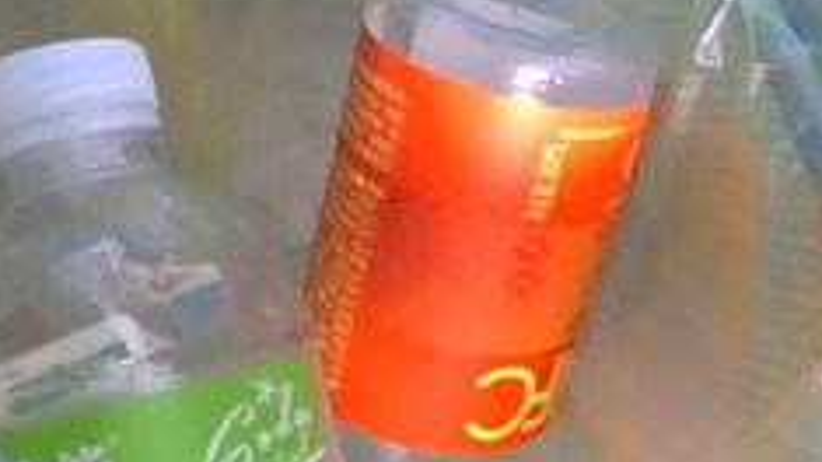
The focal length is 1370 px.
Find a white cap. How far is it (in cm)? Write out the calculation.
Pixel: (78, 89)
Opposite edges: (53, 43), (73, 135)
Apparent span = sqrt((73 - 53)^2 + (135 - 43)^2) = 94 px
Physical span ≈ 1.7 cm
Depth = focal length * physical span / apparent span = 1370 * 1.7 / 94 = 24.8 cm
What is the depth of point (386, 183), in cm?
25.3
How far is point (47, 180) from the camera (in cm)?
25.0
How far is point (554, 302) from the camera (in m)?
0.266
